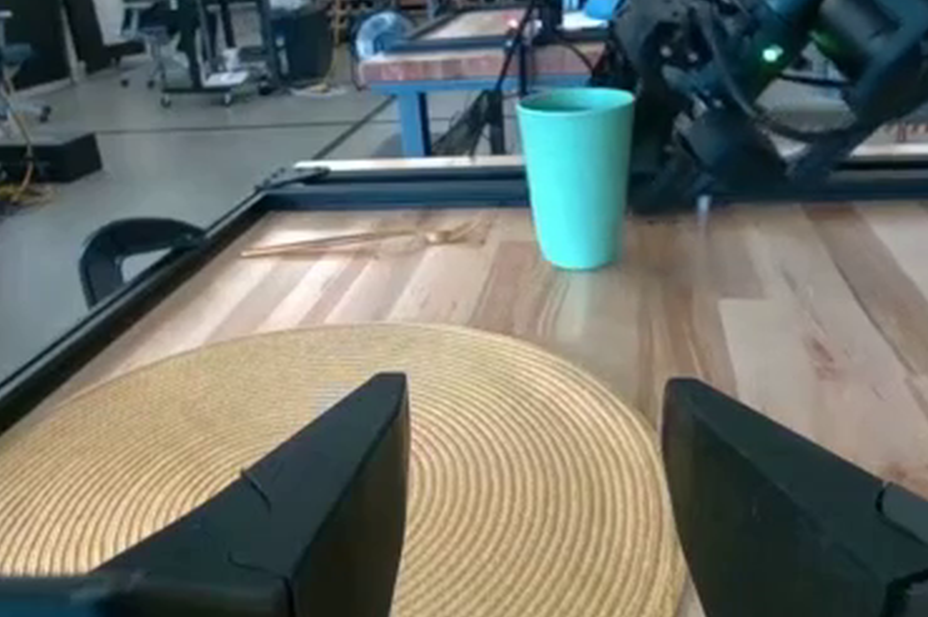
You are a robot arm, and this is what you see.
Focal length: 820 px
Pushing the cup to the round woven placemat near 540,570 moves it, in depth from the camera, closer
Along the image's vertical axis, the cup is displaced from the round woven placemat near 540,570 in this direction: up.
